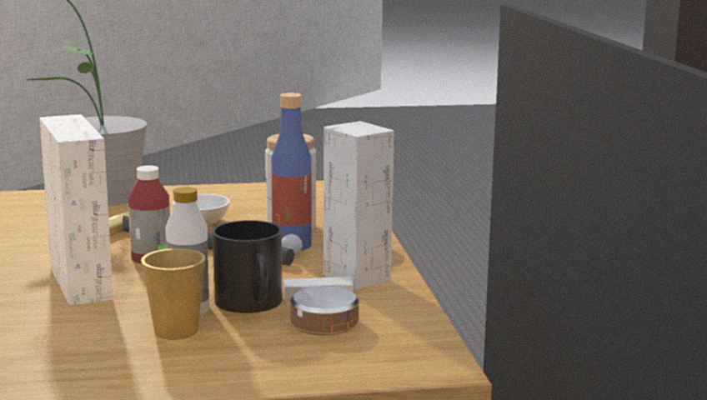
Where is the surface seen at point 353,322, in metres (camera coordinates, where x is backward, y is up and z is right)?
(-1.312, -0.149, -0.001)

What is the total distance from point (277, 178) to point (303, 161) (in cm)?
4.7

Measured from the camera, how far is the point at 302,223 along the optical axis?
1.59m

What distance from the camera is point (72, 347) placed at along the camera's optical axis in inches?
49.66

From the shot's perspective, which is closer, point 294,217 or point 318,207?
point 294,217

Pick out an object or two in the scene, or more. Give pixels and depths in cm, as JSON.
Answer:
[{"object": "can", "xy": [324, 310], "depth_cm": 129.0}, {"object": "bottle", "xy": [292, 174], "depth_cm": 156.7}, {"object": "box", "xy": [358, 202], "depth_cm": 141.5}]

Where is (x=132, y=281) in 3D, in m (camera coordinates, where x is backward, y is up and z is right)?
(-1.473, -0.112, -0.303)

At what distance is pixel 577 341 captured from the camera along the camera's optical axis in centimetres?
163.9

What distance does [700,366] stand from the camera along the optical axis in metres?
1.25

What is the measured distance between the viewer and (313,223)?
168.8 centimetres

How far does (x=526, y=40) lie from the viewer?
1825 millimetres

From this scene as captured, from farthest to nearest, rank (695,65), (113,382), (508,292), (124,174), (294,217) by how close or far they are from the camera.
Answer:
1. (695,65)
2. (508,292)
3. (124,174)
4. (294,217)
5. (113,382)

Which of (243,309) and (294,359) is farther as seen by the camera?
(243,309)

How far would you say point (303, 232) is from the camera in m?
1.60

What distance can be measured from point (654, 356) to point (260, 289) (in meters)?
0.51

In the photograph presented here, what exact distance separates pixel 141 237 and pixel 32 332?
0.27 meters

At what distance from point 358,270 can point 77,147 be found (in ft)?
1.31

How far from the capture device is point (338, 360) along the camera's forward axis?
123.3cm
